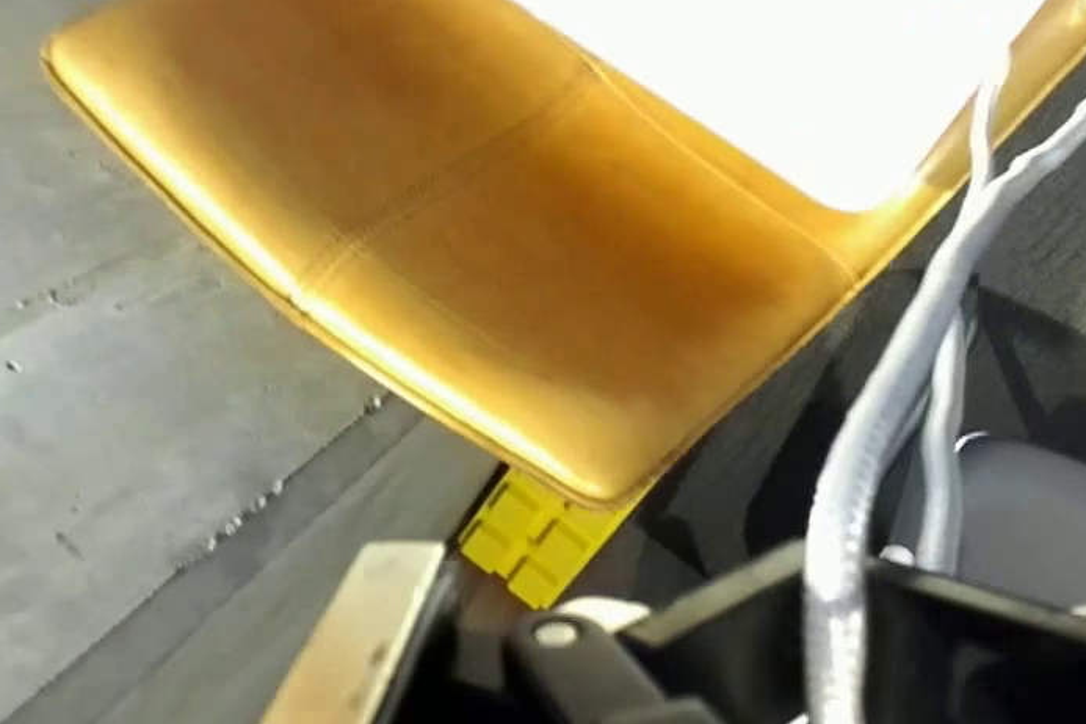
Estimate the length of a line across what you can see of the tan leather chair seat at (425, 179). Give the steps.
True span ≈ 41.1 cm
Edge pixels: (55, 37), (816, 329)
Span in the image = √((816 − 55)² + (329 − 37)²) = 815 px
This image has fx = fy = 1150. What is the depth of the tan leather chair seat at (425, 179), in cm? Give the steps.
Depth = focal length × true span / span in the image = 1150 × 41.1 / 815 = 58.0 cm
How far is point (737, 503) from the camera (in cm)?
165.2
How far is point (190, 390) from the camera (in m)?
0.597
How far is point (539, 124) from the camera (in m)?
0.672
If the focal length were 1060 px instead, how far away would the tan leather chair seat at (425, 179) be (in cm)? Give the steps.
Depth = focal length × true span / span in the image = 1060 × 41.1 / 815 = 53.5 cm
